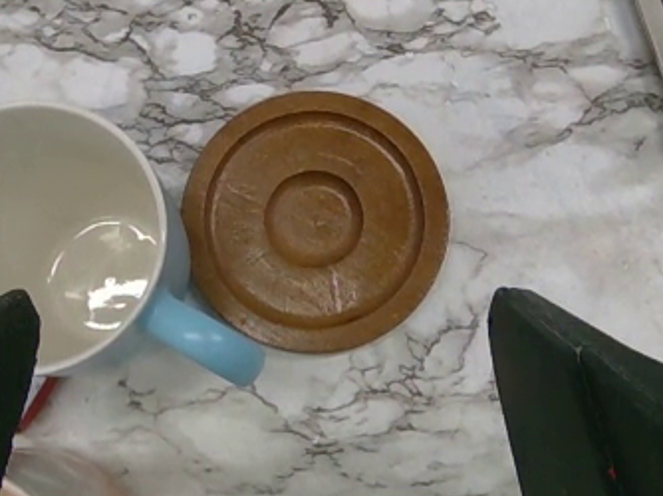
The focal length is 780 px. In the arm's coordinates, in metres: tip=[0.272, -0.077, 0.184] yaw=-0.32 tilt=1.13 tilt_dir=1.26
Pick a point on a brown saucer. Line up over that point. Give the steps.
Brown saucer: pixel (314, 199)
Going straight down, the gripper lands at: (294, 363)
Gap right in the image: about 0.009 m
Gap up in the image: about 0.067 m
Image right, in the arm's axes = (cos(yaw), sin(yaw)) = (cos(-0.32), sin(-0.32)) = (0.949, -0.315)
Image up, in the arm's axes = (-sin(yaw), cos(yaw)) = (0.315, 0.949)
Move = gap right * image right + gap up * image up = 0.009 * (0.949, -0.315) + 0.067 * (0.315, 0.949) = (0.030, 0.061) m
New position = tip + move = (0.272, -0.077) + (0.030, 0.061) = (0.302, -0.016) m
Distance to move = sqrt(0.030^2 + 0.061^2) = 0.068 m
Lined up before moving (within 0.02 m)? 0.068 >= 0.02, so no
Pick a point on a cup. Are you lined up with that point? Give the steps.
Cup: pixel (36, 199)
Going straight down, the gripper lands at: (294, 363)
Gap right in the image: about -0.094 m
Gap up in the image: about 0.058 m
Image right, in the arm's axes = (cos(yaw), sin(yaw)) = (cos(-0.32), sin(-0.32)) = (0.949, -0.315)
Image up, in the arm's axes = (-sin(yaw), cos(yaw)) = (0.315, 0.949)
Move = gap right * image right + gap up * image up = -0.094 * (0.949, -0.315) + 0.058 * (0.315, 0.949) = (-0.071, 0.085) m
New position = tip + move = (0.272, -0.077) + (-0.071, 0.085) = (0.201, 0.008) m
Distance to move = sqrt((-0.071)^2 + 0.085^2) = 0.111 m
Lined up (within 0.02 m)? 0.111 >= 0.02, so no
